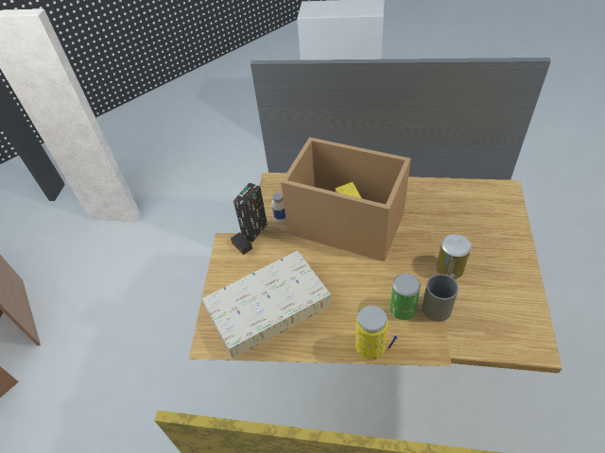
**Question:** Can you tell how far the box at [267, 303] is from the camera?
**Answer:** 1.28 meters

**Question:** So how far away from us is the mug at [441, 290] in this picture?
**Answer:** 1.29 meters

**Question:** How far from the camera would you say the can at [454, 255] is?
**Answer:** 1.27 meters

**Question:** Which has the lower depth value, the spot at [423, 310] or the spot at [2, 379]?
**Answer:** the spot at [423, 310]

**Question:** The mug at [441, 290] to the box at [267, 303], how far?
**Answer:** 0.45 meters

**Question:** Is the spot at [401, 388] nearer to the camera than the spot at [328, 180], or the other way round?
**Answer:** the spot at [328, 180]

